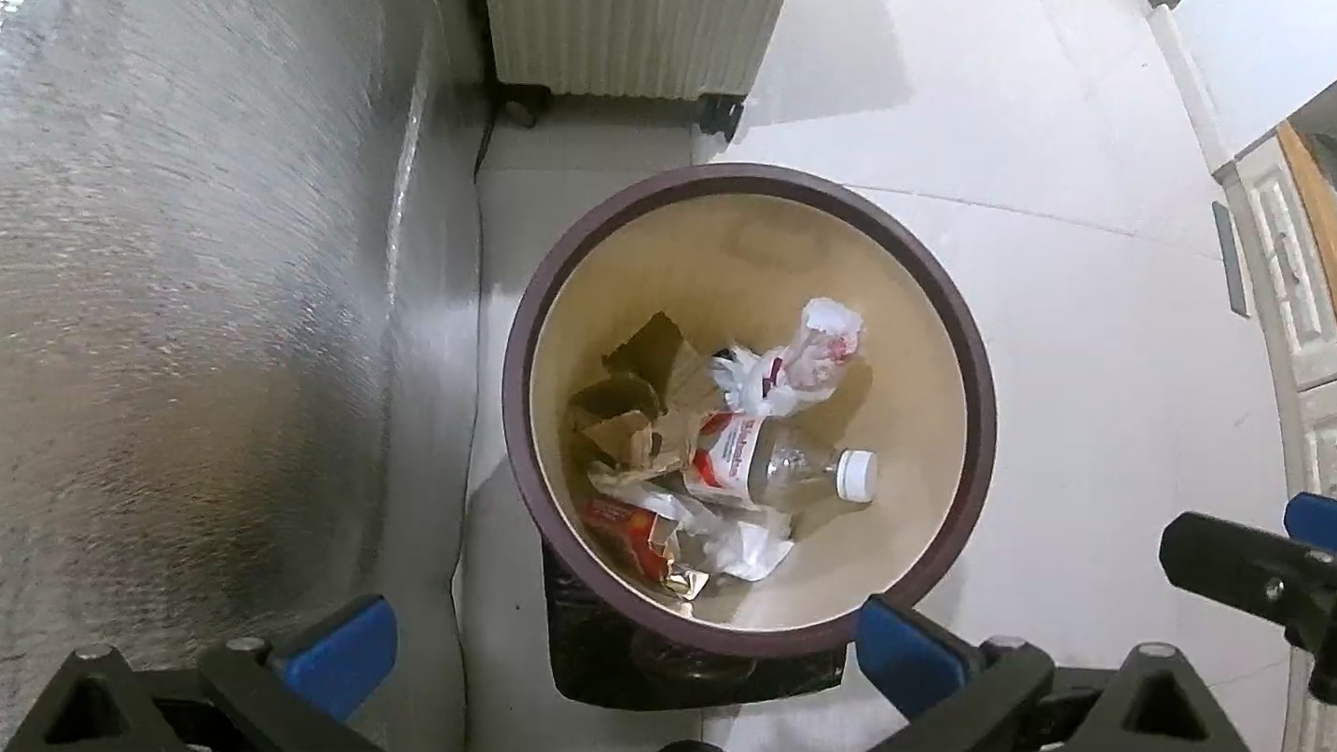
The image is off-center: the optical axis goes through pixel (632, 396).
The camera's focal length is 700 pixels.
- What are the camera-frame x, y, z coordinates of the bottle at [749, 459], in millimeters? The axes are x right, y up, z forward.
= (79, -12, 440)
